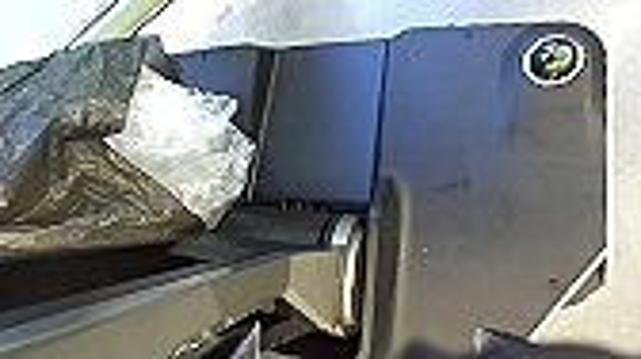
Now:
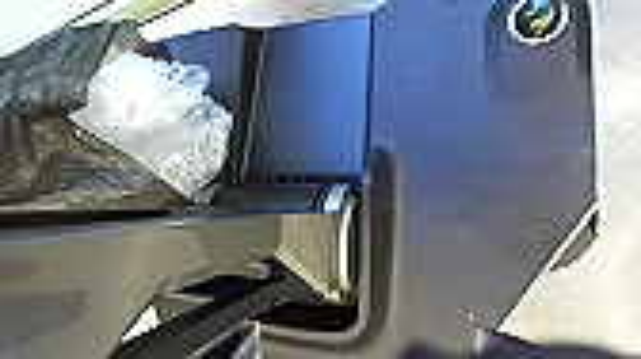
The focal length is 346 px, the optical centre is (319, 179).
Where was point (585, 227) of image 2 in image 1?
[593, 273]
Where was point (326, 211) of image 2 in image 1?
[333, 246]
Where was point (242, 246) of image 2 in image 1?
[253, 293]
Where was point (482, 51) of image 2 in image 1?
[495, 89]
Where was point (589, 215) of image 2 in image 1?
[596, 263]
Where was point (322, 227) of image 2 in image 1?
[329, 265]
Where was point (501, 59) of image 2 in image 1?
[514, 98]
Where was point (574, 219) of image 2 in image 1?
[581, 265]
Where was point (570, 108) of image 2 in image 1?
[581, 152]
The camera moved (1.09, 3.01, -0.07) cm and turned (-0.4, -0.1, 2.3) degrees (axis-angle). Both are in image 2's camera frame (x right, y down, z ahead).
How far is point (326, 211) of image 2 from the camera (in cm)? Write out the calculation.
In image 1: (333, 246)
Lens distortion: small
With the camera's turn undone = (333, 246) rotated by (0.4, 0.1, -2.3) degrees = (336, 243)
Shift in y = 243 − 211 = 32 px
Pixels from centre = 243 − 179 = 64 px
Depth = (focal length × move down − pixels from centre × move ahead) ÷ shift = (346 × 3.01 − 64 × (-0.07)) ÷ 32 = (1041.46 − (-4.48)) ÷ 32 = 1045.94 ÷ 32 = 32.7 cm
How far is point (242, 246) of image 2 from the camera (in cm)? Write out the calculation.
In image 1: (253, 293)
Lens distortion: small
With the camera's turn undone = (253, 293) rotated by (0.4, 0.1, -2.3) degrees = (258, 293)
Shift in y = 293 − 246 = 47 px
Pixels from centre = 293 − 179 = 114 px
Depth = (focal length × move down − pixels from centre × move ahead) ÷ shift = (346 × 3.01 − 114 × (-0.07)) ÷ 47 = (1041.46 − (-7.98)) ÷ 47 = 1049.44 ÷ 47 = 22.3 cm
